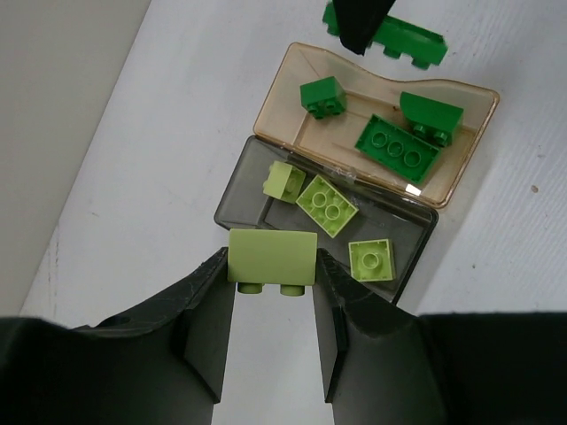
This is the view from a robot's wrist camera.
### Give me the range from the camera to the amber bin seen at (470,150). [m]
It's roughly 0.26 meters from the lens.

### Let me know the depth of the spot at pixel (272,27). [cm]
Depth: 36 centimeters.

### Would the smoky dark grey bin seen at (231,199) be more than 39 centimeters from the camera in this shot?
No

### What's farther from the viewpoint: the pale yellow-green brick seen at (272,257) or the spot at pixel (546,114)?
That's the spot at pixel (546,114).

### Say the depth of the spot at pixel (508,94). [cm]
That's 26 centimeters.

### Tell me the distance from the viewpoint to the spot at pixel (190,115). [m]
It's 0.40 meters away.

